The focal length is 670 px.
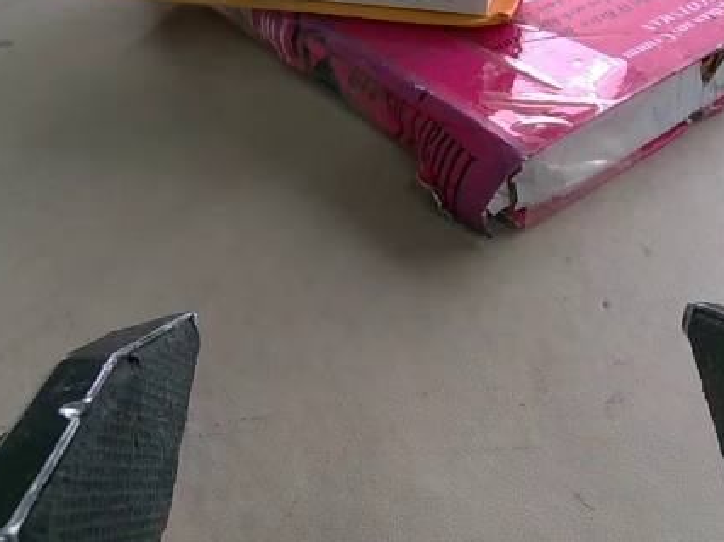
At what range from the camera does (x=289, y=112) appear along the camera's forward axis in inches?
8.98

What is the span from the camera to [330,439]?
142 millimetres

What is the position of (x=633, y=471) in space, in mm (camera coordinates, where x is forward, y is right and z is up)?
(132, 54, -40)

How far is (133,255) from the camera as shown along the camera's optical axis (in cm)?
18.2

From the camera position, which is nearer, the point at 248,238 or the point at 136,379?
the point at 136,379

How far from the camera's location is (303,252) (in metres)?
0.179

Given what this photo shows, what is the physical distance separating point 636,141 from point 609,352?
69 millimetres

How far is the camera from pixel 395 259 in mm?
176

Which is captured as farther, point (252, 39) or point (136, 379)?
point (252, 39)

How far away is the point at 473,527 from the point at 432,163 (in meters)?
0.096

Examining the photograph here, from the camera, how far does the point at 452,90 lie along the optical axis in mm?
175

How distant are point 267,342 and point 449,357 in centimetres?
4.3

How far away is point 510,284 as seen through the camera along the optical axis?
0.167 m

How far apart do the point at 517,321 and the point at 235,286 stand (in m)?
0.071

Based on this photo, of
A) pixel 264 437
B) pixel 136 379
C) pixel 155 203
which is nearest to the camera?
pixel 136 379

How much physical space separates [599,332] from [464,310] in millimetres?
32

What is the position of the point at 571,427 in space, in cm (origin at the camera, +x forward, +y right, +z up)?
(13.9, 4.4, -3.3)

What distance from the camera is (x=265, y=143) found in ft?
0.709

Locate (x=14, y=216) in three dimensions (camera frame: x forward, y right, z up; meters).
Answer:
(0.197, -0.101, 0.016)

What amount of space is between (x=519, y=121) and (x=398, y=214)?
0.043m

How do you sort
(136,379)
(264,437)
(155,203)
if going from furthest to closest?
(155,203) > (264,437) > (136,379)

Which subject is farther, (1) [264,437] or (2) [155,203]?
(2) [155,203]

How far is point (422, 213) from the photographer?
187 millimetres
